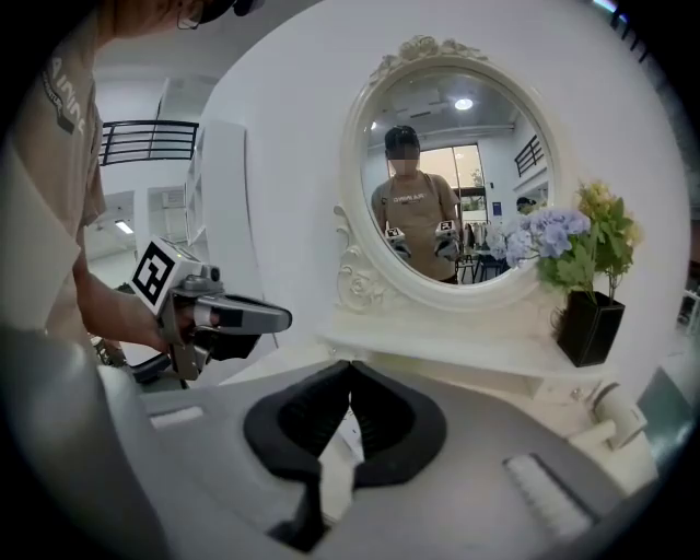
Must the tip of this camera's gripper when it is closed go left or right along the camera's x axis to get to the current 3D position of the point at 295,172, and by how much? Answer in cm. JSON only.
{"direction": "left", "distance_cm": 20.3}

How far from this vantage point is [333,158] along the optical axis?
422 millimetres

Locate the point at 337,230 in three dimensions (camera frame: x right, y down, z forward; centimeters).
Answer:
(-4.1, -13.9, 45.4)

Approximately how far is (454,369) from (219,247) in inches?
42.90

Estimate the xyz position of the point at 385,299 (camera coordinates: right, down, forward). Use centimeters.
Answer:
(9.1, 5.3, 43.9)

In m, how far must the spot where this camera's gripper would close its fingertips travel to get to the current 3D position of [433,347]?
0.28

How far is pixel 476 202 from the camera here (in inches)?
11.85

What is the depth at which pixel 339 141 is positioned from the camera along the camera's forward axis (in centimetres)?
39.0

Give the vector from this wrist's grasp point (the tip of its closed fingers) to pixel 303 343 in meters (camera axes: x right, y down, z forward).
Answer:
(-0.154, 0.163, 0.413)

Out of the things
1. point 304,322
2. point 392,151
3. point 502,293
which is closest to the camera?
point 502,293

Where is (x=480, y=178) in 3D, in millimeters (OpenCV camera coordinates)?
(285, -223, 276)

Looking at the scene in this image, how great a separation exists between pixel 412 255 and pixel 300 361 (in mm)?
422

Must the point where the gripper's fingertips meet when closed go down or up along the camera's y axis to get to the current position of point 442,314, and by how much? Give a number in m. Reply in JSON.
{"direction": "down", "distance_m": 0.031}

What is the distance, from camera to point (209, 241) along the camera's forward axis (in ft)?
2.22

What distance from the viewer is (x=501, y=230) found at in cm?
29.3

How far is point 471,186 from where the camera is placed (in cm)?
29.3

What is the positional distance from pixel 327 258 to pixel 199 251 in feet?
4.23

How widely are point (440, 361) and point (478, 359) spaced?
7.4 cm

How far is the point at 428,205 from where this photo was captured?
1.151 feet

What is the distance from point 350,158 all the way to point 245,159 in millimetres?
841

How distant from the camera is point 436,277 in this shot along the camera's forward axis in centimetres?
37.2

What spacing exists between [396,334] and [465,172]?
415mm

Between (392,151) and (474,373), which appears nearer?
(474,373)

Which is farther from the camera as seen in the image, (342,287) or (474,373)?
(342,287)

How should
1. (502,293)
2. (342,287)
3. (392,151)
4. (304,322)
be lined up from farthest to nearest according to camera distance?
(304,322)
(342,287)
(392,151)
(502,293)

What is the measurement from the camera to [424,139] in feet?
1.01

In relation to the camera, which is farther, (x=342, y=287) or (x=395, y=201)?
(x=342, y=287)
